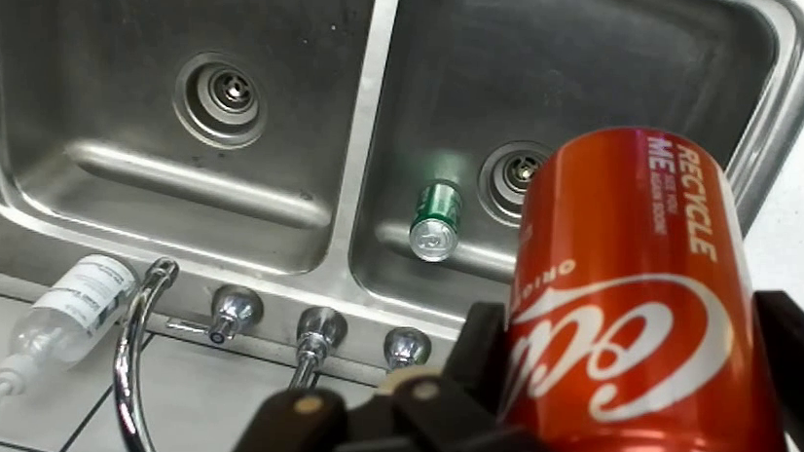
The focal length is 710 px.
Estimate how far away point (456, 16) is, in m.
0.781
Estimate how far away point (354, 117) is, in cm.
72.1
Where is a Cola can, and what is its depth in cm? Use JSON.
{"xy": [637, 382], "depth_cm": 12.6}
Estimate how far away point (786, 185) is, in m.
0.732
